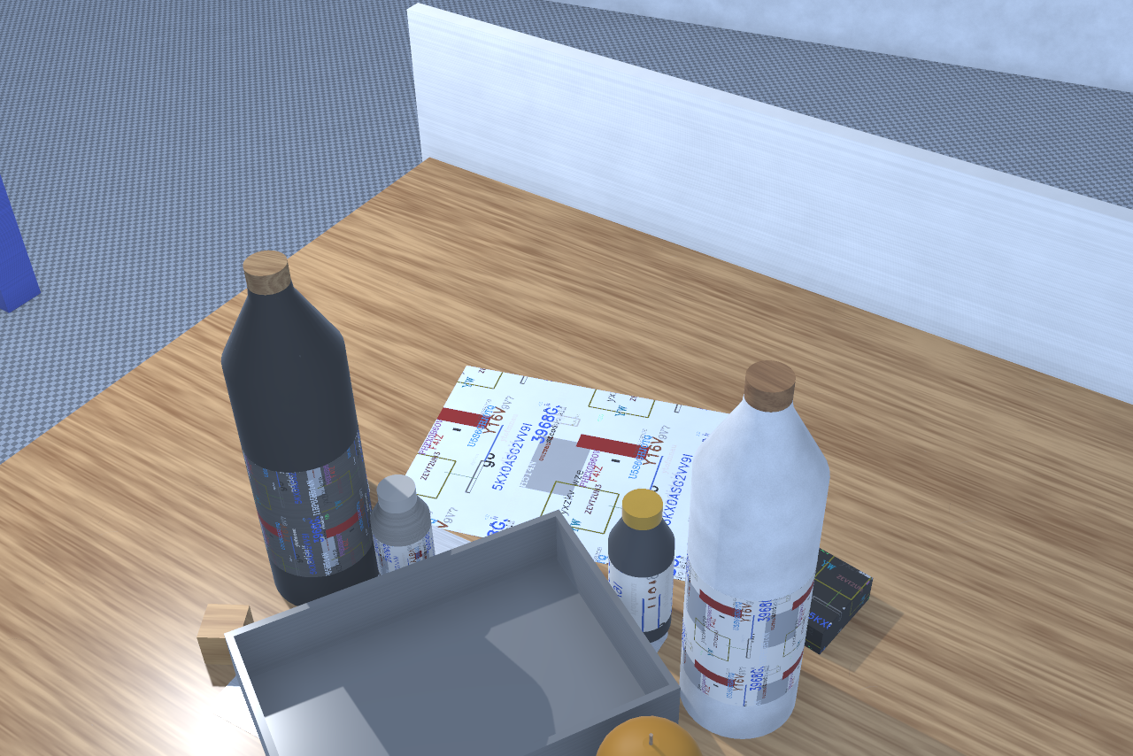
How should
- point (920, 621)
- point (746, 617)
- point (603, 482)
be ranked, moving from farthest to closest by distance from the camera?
point (603, 482), point (920, 621), point (746, 617)

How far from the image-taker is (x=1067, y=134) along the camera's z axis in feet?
9.182

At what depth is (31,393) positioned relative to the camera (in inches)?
87.58

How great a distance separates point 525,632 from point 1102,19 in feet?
7.772

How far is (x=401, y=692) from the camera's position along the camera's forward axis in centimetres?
100.5

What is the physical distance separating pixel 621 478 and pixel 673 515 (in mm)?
63

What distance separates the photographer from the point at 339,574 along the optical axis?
3.446 ft

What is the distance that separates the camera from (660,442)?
3.981 feet

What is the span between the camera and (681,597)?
1075 mm

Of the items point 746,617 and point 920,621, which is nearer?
point 746,617

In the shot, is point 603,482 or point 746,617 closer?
point 746,617

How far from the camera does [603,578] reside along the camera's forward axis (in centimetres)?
101.8

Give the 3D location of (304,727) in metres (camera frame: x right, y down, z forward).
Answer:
(-0.193, 0.258, 0.983)

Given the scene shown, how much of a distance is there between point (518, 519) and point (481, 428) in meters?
0.121

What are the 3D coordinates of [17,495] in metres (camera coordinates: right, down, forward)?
(-0.486, 0.104, 1.178)

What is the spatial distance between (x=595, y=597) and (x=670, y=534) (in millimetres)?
91

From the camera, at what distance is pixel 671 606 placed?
103.8 cm

